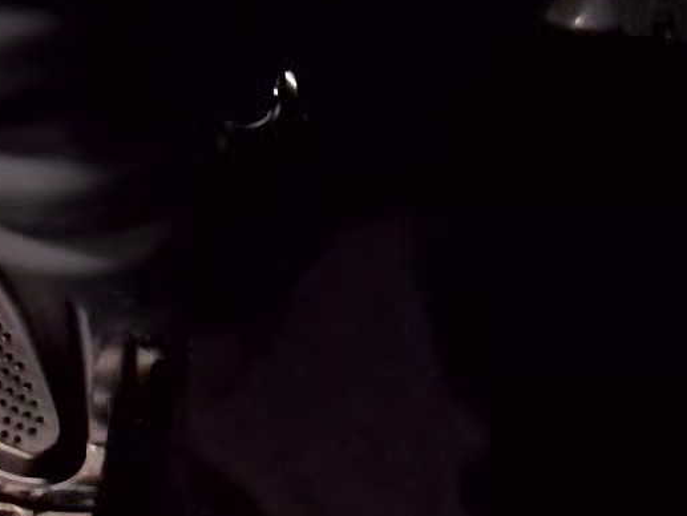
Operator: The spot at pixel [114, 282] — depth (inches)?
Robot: 3 inches
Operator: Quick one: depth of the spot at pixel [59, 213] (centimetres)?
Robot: 7 centimetres
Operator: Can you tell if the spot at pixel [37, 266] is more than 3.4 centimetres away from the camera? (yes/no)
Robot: yes
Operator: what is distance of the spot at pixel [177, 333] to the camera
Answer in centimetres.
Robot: 9 centimetres
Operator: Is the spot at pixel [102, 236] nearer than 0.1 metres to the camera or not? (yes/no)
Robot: yes
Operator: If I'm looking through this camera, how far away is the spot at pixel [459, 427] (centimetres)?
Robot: 7 centimetres
